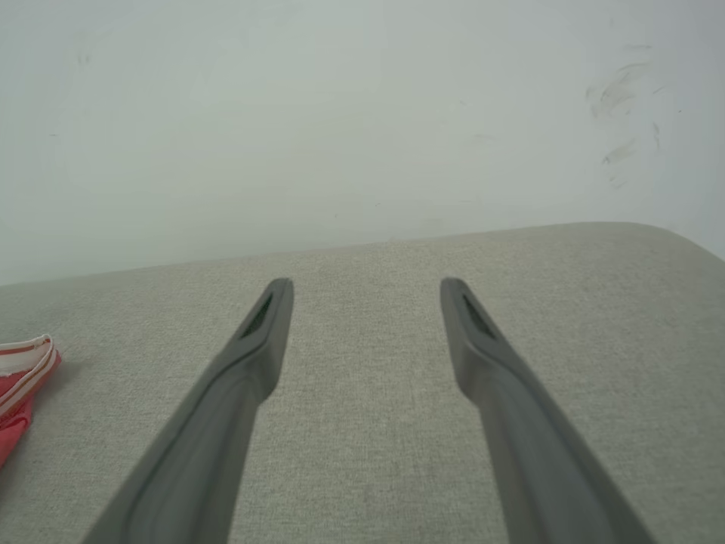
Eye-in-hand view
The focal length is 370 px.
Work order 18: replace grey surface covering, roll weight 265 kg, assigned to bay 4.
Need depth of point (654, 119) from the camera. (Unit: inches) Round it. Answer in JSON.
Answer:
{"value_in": 21}
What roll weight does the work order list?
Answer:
The work order lists a roll weight of 265 kg.
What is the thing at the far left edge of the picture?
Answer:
It looks like a piece of red fabric with a pale striped edge, only partly in view.
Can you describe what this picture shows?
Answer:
Two grey gripper fingers reach over a mostly bare, grey fabric-like surface in front of a pale wall with some scuffs, with a red and white item at the left edge.
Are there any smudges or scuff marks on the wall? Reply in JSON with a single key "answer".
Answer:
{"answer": "yes"}
